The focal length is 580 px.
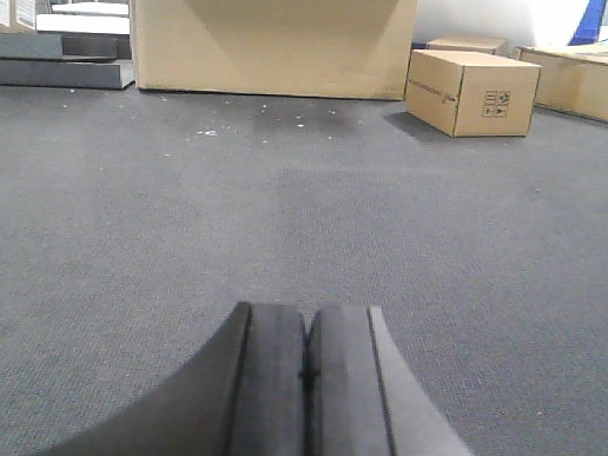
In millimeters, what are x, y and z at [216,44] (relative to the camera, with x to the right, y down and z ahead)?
(-135, -284, 899)

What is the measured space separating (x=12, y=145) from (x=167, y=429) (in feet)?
2.14

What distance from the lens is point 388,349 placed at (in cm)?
10.3

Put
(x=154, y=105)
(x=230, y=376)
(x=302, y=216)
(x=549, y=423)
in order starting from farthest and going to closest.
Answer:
(x=154, y=105) > (x=302, y=216) > (x=549, y=423) > (x=230, y=376)

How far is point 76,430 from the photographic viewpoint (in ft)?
0.88

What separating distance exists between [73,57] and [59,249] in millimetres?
613

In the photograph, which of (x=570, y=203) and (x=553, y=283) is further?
(x=570, y=203)

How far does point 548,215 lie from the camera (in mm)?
547

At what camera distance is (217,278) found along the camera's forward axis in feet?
1.32

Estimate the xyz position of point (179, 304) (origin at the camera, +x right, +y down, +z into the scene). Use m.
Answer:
(-0.078, 0.048, 0.369)

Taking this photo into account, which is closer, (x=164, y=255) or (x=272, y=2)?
(x=164, y=255)

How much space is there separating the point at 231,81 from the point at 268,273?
1.914 ft

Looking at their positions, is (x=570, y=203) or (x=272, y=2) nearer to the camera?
(x=570, y=203)

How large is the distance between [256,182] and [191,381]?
49.6 centimetres

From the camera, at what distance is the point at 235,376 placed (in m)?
0.09

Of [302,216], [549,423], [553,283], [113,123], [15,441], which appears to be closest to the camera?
[15,441]

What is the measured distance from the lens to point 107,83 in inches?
35.97

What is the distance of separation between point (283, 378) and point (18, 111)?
80.0cm

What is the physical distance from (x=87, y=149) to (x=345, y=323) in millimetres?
603

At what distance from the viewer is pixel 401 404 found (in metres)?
0.09

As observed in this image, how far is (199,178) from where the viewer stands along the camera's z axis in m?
0.58

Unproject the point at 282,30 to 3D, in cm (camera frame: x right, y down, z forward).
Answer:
(-3.4, -30.9, 90.7)

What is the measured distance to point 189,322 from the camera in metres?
0.35
